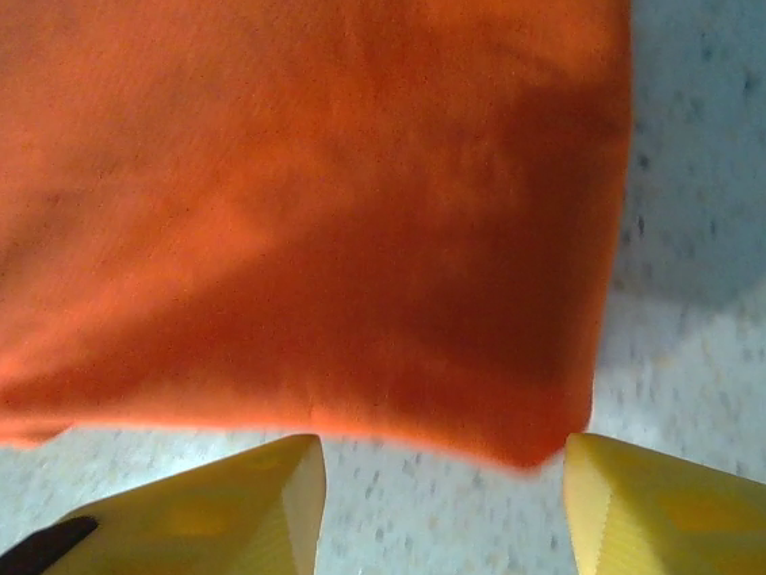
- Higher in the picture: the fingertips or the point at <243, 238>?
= the point at <243, 238>
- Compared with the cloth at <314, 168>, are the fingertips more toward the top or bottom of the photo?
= bottom
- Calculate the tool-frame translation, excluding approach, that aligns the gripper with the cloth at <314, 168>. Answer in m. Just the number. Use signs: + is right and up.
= (-0.030, 0.038)
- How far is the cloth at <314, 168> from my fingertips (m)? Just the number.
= 0.071
